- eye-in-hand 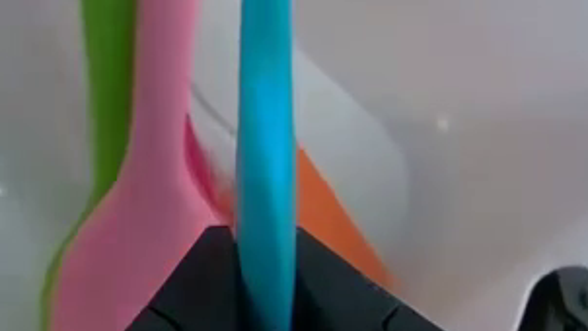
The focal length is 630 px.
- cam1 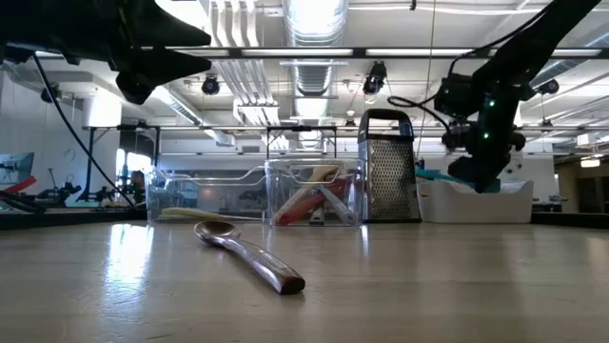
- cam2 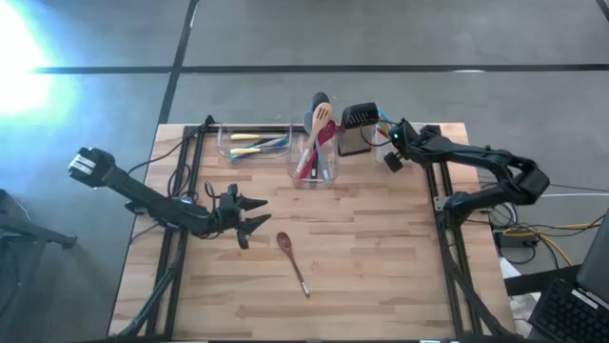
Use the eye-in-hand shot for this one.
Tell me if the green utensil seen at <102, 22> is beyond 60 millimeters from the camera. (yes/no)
yes
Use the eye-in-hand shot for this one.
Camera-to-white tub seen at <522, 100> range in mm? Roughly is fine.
161 millimeters
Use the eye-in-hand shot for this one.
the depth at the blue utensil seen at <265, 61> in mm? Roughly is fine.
84 millimeters
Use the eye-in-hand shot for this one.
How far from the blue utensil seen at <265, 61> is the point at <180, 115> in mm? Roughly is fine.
30 millimeters
